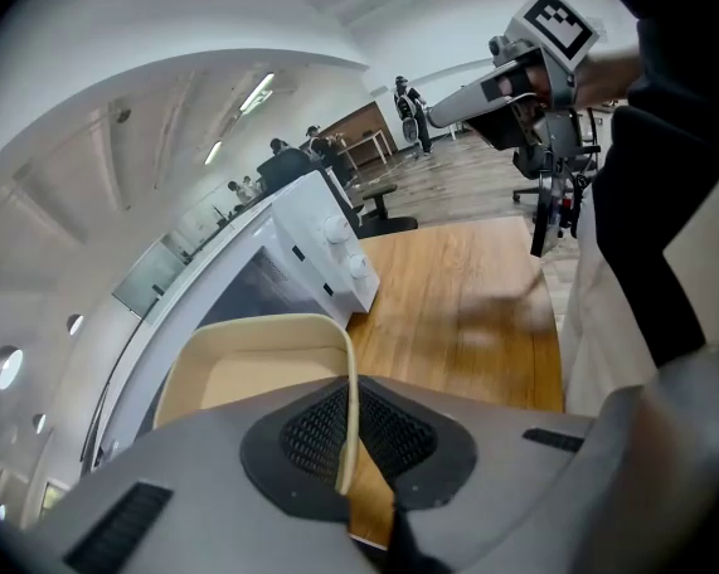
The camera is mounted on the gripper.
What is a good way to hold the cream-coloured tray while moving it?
Grip it firmly by its rim and keep it level so nothing inside spills out.
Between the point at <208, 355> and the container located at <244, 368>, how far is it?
~38 mm
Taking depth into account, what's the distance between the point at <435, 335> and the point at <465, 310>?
Best guess: 64 mm.
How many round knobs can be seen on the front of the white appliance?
Two knobs.
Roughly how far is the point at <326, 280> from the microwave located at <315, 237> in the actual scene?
That's roughly 80 mm.
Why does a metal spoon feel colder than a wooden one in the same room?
Metal conducts heat away from your hand faster than wood does.
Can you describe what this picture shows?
A gripper holds the rim of a cream-coloured tray near a white microwave on a wooden table, with a person holding another device on the right and more people in the room behind.
